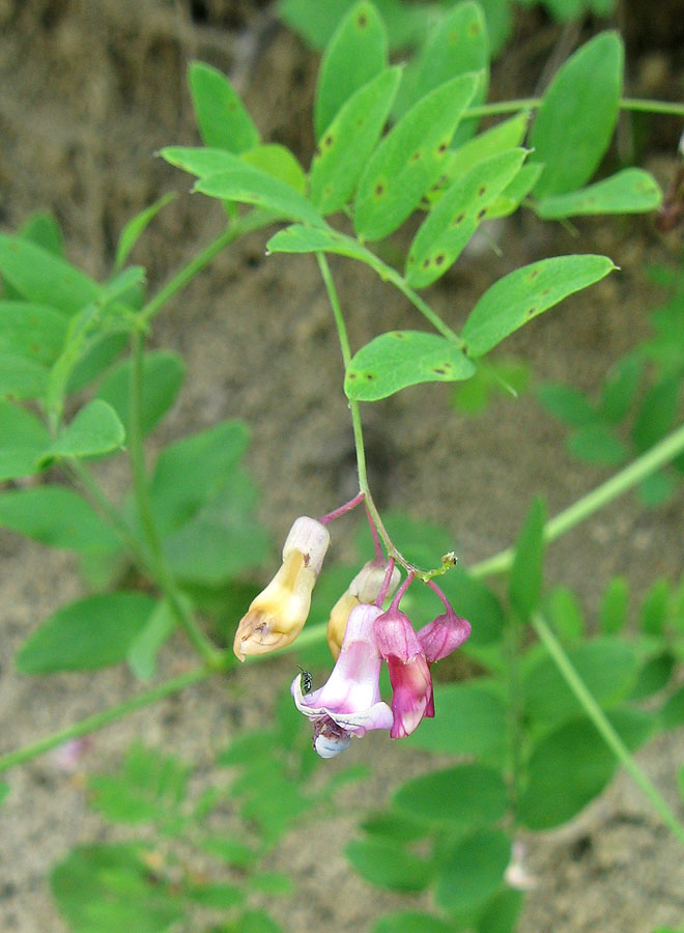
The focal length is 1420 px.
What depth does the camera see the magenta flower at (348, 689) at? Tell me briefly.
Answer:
Roughly 15.6 cm.
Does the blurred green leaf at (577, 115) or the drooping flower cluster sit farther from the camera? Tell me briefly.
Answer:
The blurred green leaf is the more distant one.
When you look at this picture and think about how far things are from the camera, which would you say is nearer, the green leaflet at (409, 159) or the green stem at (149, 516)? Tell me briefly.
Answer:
I'd say the green leaflet.
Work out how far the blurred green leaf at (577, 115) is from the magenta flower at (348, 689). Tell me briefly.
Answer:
Straight line: 9.6 cm.
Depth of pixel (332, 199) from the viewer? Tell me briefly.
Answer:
Approximately 18.7 cm.
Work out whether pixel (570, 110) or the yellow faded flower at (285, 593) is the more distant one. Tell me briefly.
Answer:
I think pixel (570, 110).
